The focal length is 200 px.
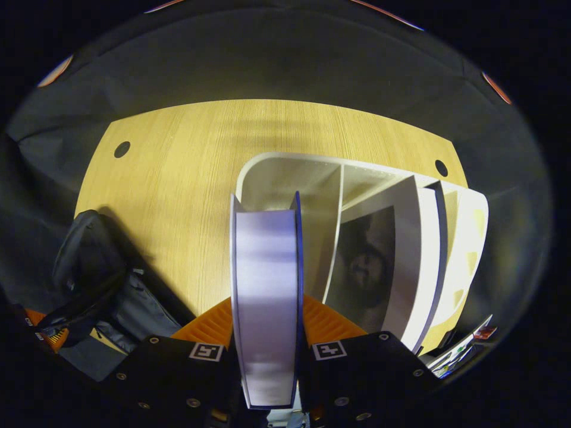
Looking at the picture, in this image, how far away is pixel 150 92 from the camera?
26.8 cm

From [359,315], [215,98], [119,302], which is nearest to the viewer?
[359,315]

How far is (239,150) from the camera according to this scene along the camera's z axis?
34.7 centimetres

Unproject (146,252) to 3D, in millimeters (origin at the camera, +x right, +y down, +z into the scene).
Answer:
(-266, 85, 292)

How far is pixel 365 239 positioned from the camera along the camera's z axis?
16.4 cm

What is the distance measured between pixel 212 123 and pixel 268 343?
0.442 meters

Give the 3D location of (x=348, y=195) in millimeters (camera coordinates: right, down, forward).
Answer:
(76, -25, 219)

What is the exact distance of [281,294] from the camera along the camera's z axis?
0.322 feet

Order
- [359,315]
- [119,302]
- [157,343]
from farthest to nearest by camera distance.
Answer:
1. [119,302]
2. [359,315]
3. [157,343]

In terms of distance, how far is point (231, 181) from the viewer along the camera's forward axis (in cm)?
33.2

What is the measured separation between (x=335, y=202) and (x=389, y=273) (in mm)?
82

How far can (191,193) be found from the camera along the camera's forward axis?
0.323 m

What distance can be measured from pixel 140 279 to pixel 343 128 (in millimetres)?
524

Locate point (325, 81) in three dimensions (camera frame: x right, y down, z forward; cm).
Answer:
(8.8, -29.4, 28.3)

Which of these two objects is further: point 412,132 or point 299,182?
point 412,132

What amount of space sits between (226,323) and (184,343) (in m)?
0.036

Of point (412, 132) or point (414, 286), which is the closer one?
point (414, 286)

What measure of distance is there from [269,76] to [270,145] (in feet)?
0.556

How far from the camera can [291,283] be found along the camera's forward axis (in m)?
0.100

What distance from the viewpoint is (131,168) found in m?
0.328

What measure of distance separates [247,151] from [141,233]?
283 millimetres

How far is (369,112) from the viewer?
0.381m

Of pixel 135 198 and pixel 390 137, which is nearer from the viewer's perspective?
pixel 135 198
